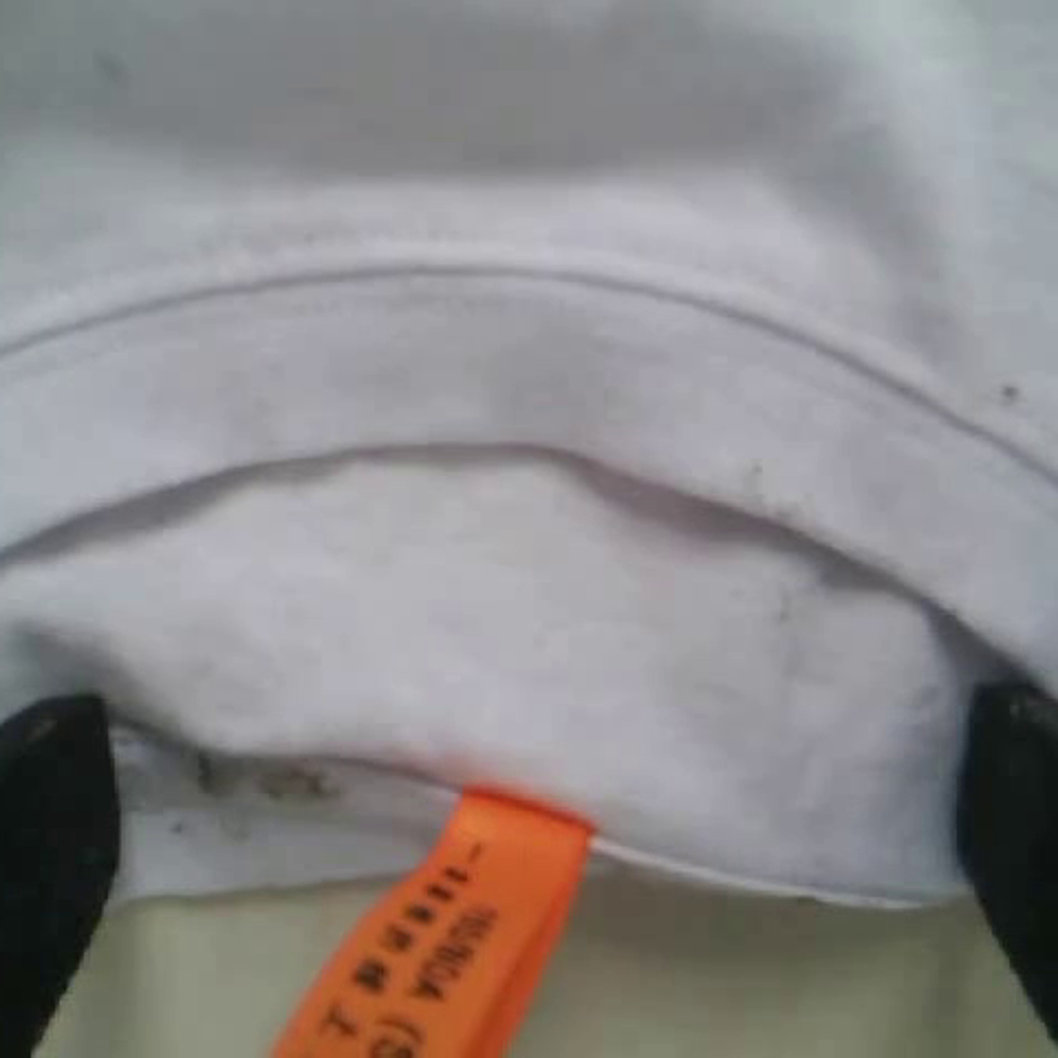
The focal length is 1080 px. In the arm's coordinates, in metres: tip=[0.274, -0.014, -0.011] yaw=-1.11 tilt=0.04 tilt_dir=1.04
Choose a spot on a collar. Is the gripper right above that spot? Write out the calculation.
Collar: at (492, 355)
Where the gripper would land: (544, 769)
Error right in the picture ≈ -0.007 m
Error up in the picture ≈ 0.045 m
Picture right, in the arm's axes = (cos(yaw), sin(yaw)) = (cos(-1.11), sin(-1.11)) = (0.445, -0.896)
Picture up, in the arm's axes = (-sin(yaw), cos(yaw)) = (0.896, 0.445)
Move = error right × picture right + error up × picture up = -0.007 × (0.445, -0.896) + 0.045 × (0.896, 0.445) = (0.037, 0.026) m
Target = tip + move = (0.274, -0.014) + (0.037, 0.026) = (0.311, 0.012) m
Distance to move = √(0.037² + 0.026²) = 0.045 m
Lined up (within 0.02 m)? 0.045 ≥ 0.02, so no
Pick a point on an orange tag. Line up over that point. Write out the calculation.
Orange tag: at (435, 937)
Where the gripper would land: (544, 769)
Error right in the picture ≈ -0.009 m
Error up in the picture ≈ 0.001 m
Picture right, in the arm's axes = (cos(yaw), sin(yaw)) = (cos(-1.11), sin(-1.11)) = (0.445, -0.896)
Picture up, in the arm's axes = (-sin(yaw), cos(yaw)) = (0.896, 0.445)
Move = error right × picture right + error up × picture up = -0.009 × (0.445, -0.896) + 0.001 × (0.896, 0.445) = (-0.003, 0.009) m
Target = tip + move = (0.274, -0.014) + (-0.003, 0.009) = (0.271, -0.005) m
Distance to move = √((-0.003)² + 0.009²) = 0.009 m
Already lined up (within 0.02 m)? 0.009 < 0.02, so yes
